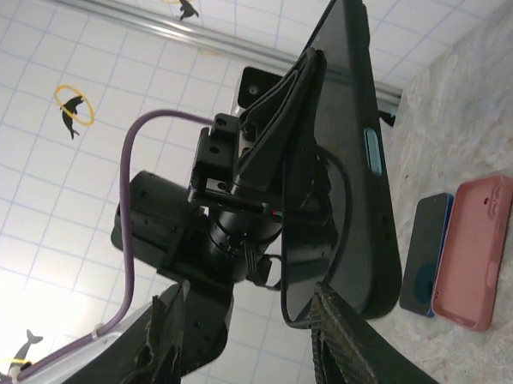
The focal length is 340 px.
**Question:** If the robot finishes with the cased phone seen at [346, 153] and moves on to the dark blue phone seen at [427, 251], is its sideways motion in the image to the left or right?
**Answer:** right

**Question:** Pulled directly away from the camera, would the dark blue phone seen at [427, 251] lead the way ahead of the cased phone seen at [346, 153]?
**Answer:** yes

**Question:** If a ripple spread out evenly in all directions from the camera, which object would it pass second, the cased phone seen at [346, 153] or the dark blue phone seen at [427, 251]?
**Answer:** the dark blue phone

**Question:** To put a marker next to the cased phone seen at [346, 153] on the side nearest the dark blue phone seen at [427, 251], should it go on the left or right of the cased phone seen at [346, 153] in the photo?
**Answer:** right

